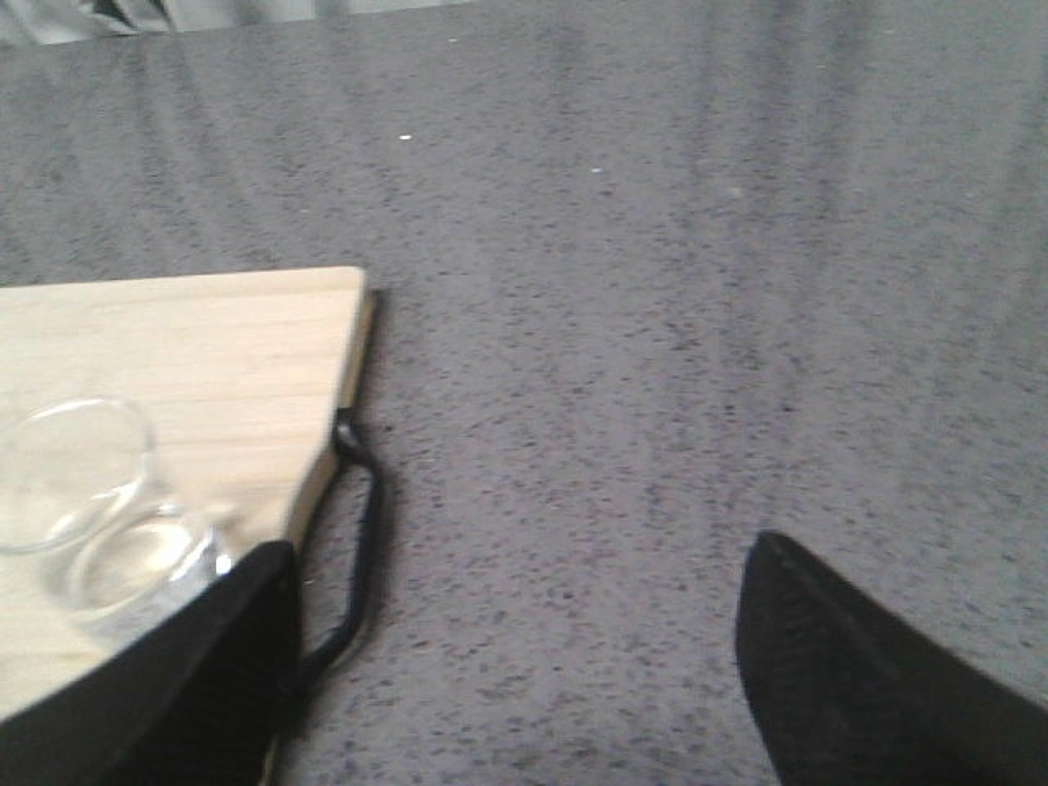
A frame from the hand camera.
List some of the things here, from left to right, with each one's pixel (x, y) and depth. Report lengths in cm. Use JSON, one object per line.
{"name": "light wooden board", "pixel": [241, 379], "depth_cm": 30.4}
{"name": "black handle", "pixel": [351, 451], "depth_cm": 28.2}

